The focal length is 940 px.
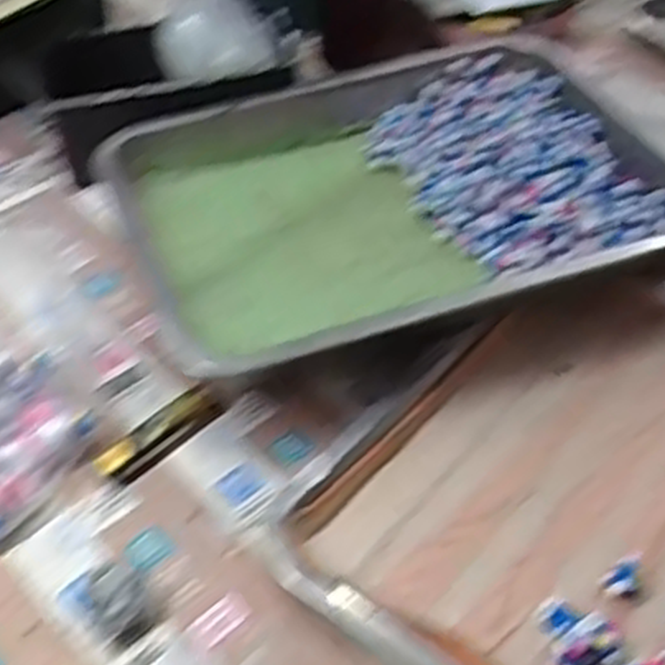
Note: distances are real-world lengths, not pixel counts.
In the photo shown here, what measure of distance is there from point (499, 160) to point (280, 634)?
349mm

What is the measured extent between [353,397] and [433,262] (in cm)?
11.3

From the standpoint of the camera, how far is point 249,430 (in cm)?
52.7

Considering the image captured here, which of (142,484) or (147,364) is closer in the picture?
(142,484)

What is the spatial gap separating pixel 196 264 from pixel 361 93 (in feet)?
0.66

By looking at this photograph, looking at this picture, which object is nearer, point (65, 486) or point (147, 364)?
point (65, 486)

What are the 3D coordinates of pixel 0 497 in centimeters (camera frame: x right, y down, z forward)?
(-16.9, 8.4, 46.9)

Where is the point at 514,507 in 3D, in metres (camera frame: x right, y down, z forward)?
(0.094, 0.091, 0.493)

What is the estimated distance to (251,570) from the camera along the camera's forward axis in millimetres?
455

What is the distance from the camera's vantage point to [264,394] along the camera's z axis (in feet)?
1.79

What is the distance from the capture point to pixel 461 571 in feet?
1.52

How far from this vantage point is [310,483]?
47.2 cm

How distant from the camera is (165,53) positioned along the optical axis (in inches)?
25.97

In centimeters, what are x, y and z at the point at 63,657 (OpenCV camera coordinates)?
(-12.4, 14.9, 42.4)

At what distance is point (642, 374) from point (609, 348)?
25 mm

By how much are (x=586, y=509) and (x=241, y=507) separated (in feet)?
0.59

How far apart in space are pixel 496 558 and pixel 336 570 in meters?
0.09

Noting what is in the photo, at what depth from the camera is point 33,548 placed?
46.2 cm

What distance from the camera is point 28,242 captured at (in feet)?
2.06

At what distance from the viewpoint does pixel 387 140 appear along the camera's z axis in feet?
2.25
